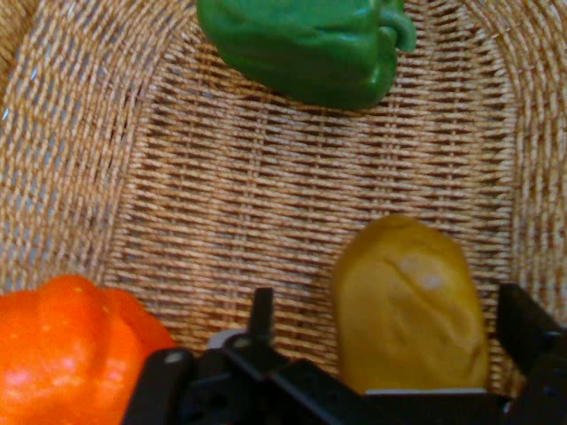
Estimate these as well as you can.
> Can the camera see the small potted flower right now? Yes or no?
No.
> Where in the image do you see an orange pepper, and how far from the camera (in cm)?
(70, 351), 16.6 cm
